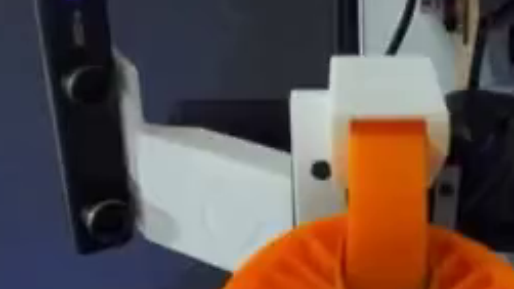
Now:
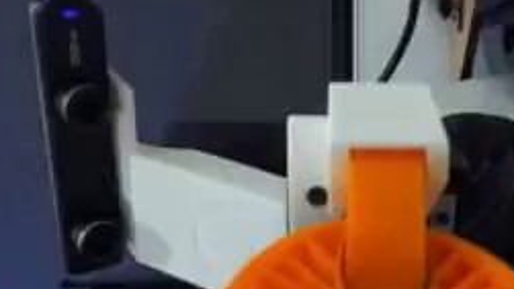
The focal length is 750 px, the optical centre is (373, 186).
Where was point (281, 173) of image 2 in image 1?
[285, 148]
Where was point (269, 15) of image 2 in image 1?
[275, 34]
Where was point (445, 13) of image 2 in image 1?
[450, 27]
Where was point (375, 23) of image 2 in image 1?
[381, 39]
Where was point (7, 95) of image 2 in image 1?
[18, 120]
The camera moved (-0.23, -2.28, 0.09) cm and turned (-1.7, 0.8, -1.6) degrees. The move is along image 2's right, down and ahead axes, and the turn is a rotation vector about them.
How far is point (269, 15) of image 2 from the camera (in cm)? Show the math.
In image 1: (275, 34)
Lens distortion: small
With the camera's turn undone = (275, 34) rotated by (1.7, -0.8, 1.6) degrees = (268, 8)
Shift in y = 8 - 15 = -7 px, too small to triangulate
Estimated depth ~ 237.4 cm
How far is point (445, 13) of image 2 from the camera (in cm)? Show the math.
In image 1: (450, 27)
Lens distortion: small
With the camera's turn undone = (450, 27) rotated by (1.7, -0.8, 1.6) degrees = (445, 6)
Shift in y = 6 - 13 = -7 px, too small to triangulate
Estimated depth ~ 249.6 cm
